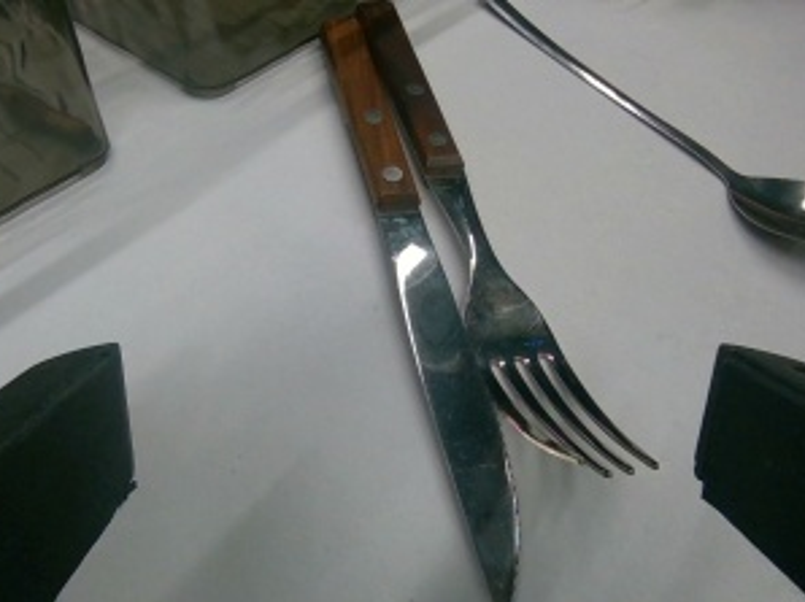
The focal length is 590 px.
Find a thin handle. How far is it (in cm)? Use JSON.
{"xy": [360, 93], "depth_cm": 19.5}
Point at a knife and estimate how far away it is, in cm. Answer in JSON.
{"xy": [465, 419], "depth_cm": 13.4}
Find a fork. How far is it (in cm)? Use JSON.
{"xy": [544, 400], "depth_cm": 13.9}
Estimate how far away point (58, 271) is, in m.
0.156
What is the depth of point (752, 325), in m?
0.163
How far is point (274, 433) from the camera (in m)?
0.135
